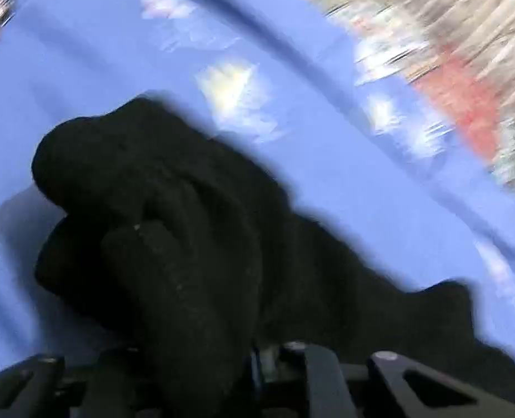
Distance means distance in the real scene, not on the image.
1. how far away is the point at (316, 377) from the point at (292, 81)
About 0.468 m
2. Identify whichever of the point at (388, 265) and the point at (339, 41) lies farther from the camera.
The point at (339, 41)
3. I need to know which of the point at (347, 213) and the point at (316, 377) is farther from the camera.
The point at (347, 213)
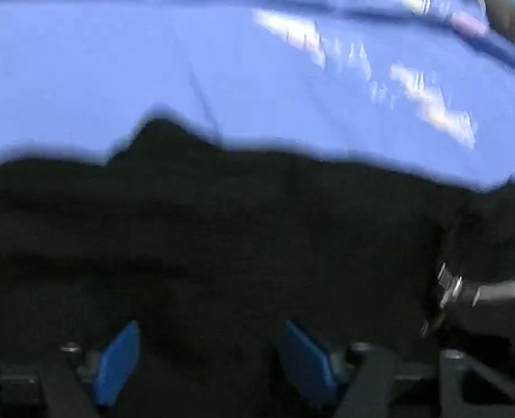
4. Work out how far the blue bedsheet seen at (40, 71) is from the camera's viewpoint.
About 0.275 m
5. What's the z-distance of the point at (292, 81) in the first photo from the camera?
About 0.508 m
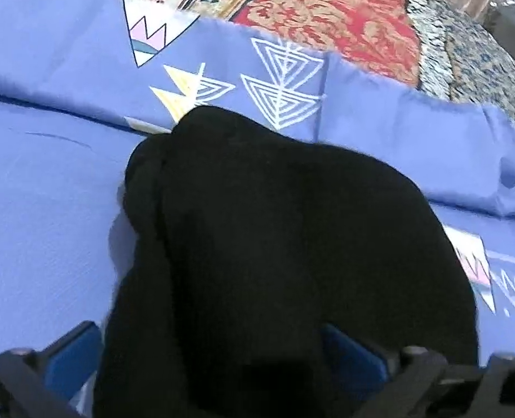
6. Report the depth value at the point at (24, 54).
About 0.307 m
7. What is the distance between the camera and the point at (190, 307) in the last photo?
About 0.150 m
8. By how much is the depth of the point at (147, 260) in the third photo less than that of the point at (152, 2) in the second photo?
0.228 m
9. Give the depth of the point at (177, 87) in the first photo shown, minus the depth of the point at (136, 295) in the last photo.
0.164 m
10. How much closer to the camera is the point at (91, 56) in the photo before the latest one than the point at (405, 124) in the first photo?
0.316 m
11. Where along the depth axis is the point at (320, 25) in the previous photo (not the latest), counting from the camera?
About 0.474 m
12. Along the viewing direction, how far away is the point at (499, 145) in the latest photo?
About 0.447 m
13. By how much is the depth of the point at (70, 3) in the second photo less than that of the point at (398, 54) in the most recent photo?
0.129 m
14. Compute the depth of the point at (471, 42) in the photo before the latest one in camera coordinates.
About 0.640 m
